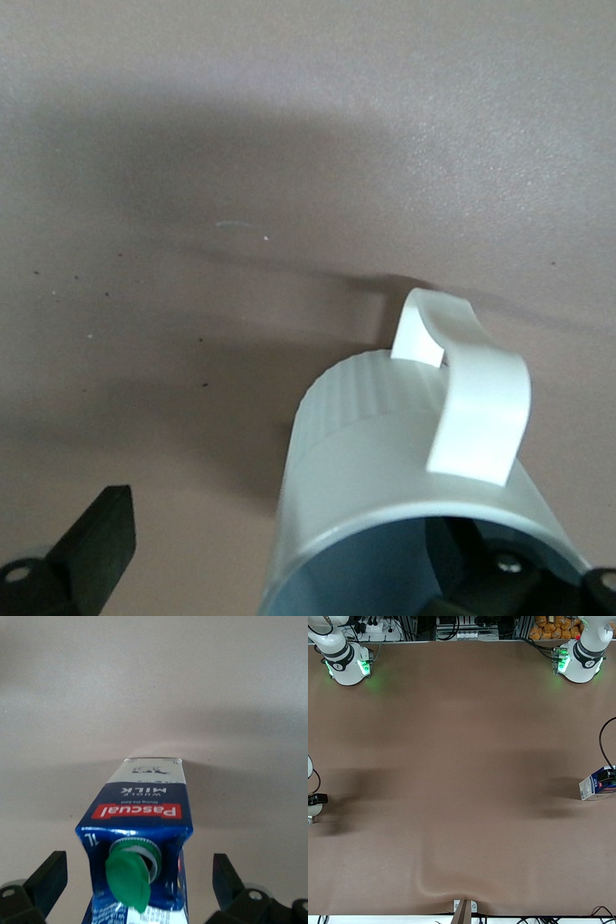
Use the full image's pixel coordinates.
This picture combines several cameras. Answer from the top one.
Q: how far the point at <565, 156> from the loop handle at pixel <477, 398>
Use a full sentence.
A: The 3D distance between the point at <565, 156> and the loop handle at pixel <477, 398> comes to 11.1 cm.
Q: The loop handle at pixel <477, 398> or the cup at pixel <377, 436>, which one's closer? Use a full sentence.
A: Out of the cup at pixel <377, 436> and the loop handle at pixel <477, 398>, closest to the camera is the loop handle.
Q: Kindly provide the distance between the cup at pixel <377, 436> and the point at <473, 468>. Use a full sentence.
A: The 3D distance between the cup at pixel <377, 436> and the point at <473, 468> comes to 2.8 cm.
Q: need distance the point at <557, 398> to the point at <460, 303>
Use a full sentence.
A: From the point at <557, 398> to the point at <460, 303> it is 6.3 cm.
Q: What is the direct line distance between the point at <543, 152> and the point at <549, 174>? Use a full sentence.
A: The distance from the point at <543, 152> to the point at <549, 174> is 0.8 cm.
Q: Where along the depth axis is the point at <565, 156>, counting from the camera? Use a full sentence.
A: From where the picture was taken, the point at <565, 156> is about 16.9 cm away.
Q: Looking at this photo, what's the depth of the point at <473, 468>? Use a full sentence.
A: Looking through the camera, the point at <473, 468> is about 10.8 cm away.
